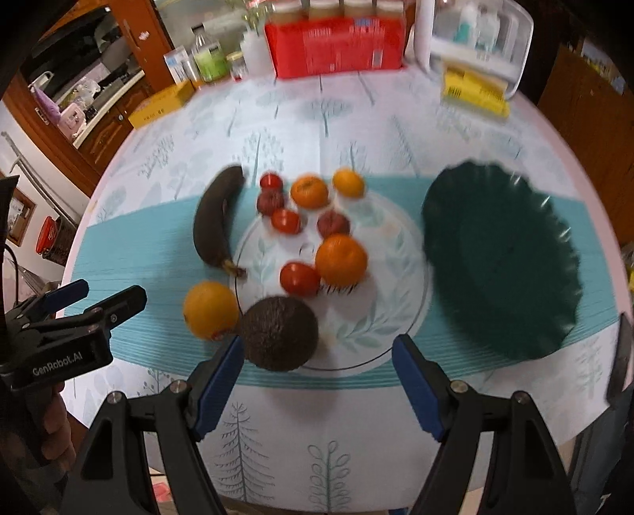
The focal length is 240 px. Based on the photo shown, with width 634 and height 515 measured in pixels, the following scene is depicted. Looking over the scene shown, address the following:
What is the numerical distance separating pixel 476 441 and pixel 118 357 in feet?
1.17

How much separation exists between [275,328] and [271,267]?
9.2 cm

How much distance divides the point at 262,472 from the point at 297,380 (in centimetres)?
10.4

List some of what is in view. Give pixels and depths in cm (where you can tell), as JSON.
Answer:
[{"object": "blackened banana", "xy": [216, 216], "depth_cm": 24.2}, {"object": "tomato", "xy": [299, 278], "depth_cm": 20.6}, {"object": "white plastic container", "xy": [480, 35]}, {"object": "dark avocado", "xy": [279, 332], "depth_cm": 15.8}, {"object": "dark green scalloped dish", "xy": [499, 258], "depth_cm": 20.8}, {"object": "red box", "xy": [337, 41]}]

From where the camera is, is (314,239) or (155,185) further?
(155,185)

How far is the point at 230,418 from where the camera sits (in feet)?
0.62

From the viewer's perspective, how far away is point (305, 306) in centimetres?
18.0

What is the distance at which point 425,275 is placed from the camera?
0.22 meters

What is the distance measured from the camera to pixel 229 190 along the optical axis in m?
0.26

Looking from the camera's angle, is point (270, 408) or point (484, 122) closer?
point (270, 408)

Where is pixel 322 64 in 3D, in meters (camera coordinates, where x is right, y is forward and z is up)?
(0.010, 0.363, 0.429)

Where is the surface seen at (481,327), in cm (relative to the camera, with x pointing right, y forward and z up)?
(14.4, 17.4, -4.8)

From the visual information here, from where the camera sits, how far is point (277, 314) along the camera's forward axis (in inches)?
6.52

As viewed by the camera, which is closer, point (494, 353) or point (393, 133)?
point (494, 353)

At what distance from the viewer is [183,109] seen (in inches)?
16.72

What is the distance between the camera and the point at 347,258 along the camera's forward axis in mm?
197

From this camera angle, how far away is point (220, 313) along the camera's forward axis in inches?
7.46

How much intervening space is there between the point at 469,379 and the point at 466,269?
0.11 meters
